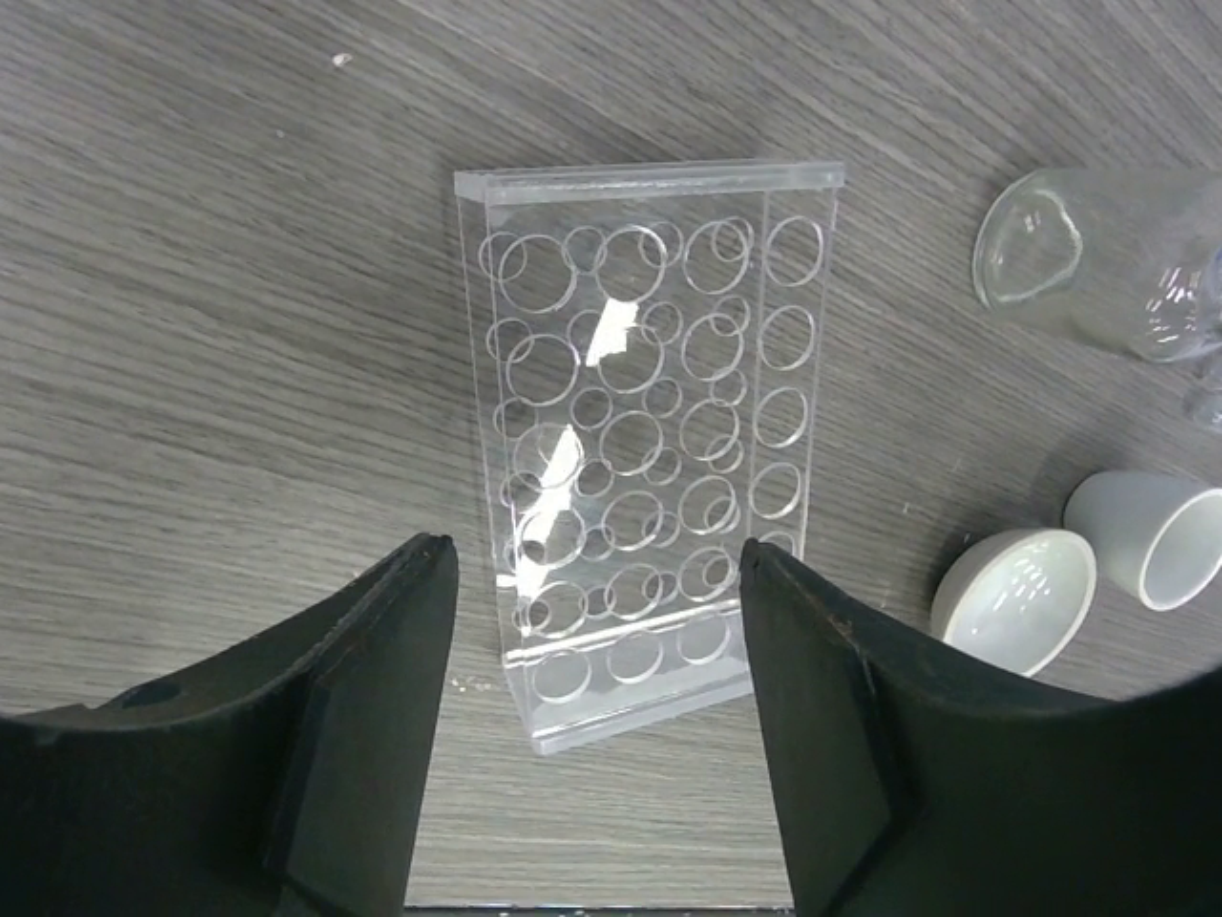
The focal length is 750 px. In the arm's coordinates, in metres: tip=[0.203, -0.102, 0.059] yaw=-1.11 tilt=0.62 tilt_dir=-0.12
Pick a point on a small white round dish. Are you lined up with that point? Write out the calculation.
Small white round dish: pixel (1012, 600)
Where the gripper would land if lowered vertically: (527, 468)
Error right in the picture: about 0.168 m
Error up in the picture: about -0.068 m
Picture right, in the arm's axes = (cos(yaw), sin(yaw)) = (cos(-1.11), sin(-1.11)) = (0.445, -0.896)
Picture up, in the arm's axes = (-sin(yaw), cos(yaw)) = (0.896, 0.445)
Move = error right * picture right + error up * picture up = 0.168 * (0.445, -0.896) + (-0.068) * (0.896, 0.445) = (0.014, -0.181) m
Target = tip + move = (0.203, -0.102) + (0.014, -0.181) = (0.217, -0.283) m
Length of the move = sqrt(0.014^2 + (-0.181)^2) = 0.182 m
Lined up (within 0.02 m)? 0.182 >= 0.02, so no
